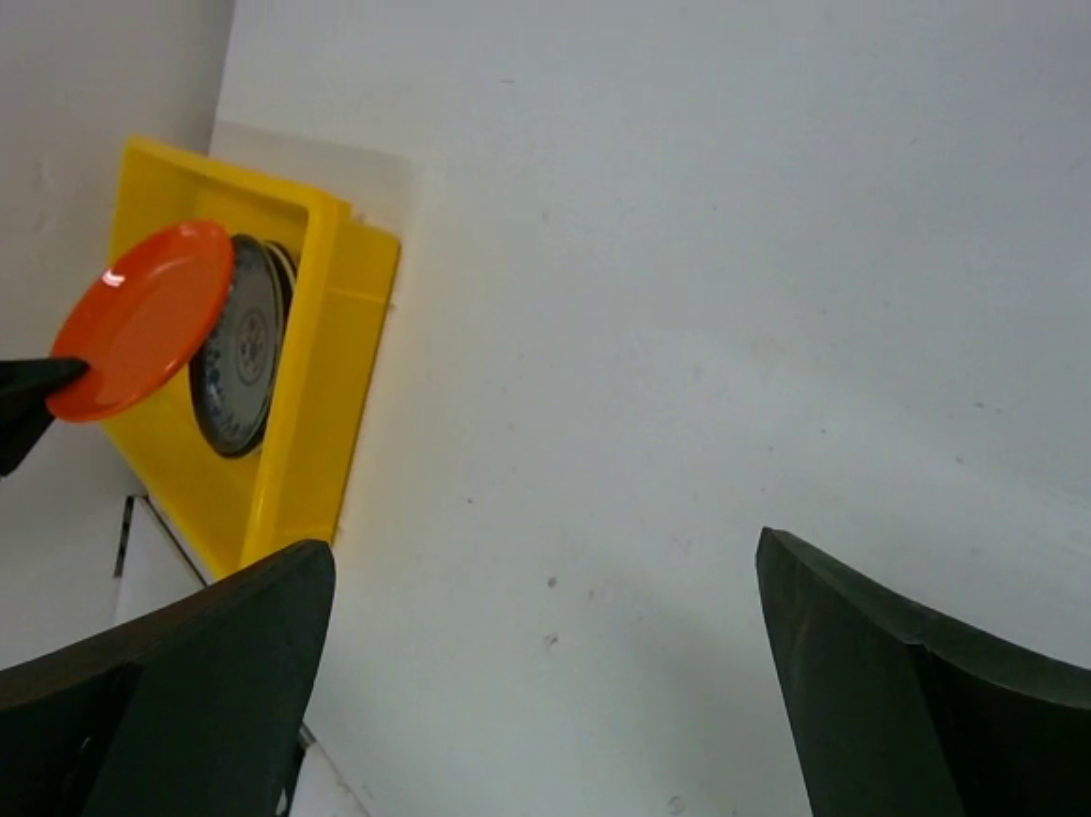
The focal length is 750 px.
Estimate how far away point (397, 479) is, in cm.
43.3
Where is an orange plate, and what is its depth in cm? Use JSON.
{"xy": [147, 314], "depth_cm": 48.0}
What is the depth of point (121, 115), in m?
0.627
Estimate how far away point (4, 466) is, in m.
0.433
